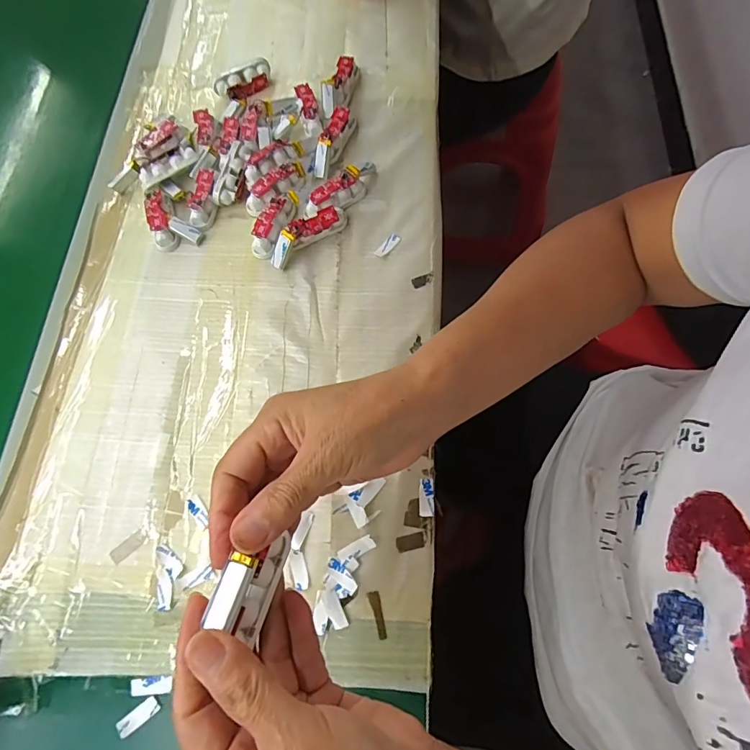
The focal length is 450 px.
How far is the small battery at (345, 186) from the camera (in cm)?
41.3
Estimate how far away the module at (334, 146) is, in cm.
43.3
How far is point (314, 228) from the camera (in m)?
0.391
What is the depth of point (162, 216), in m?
0.406
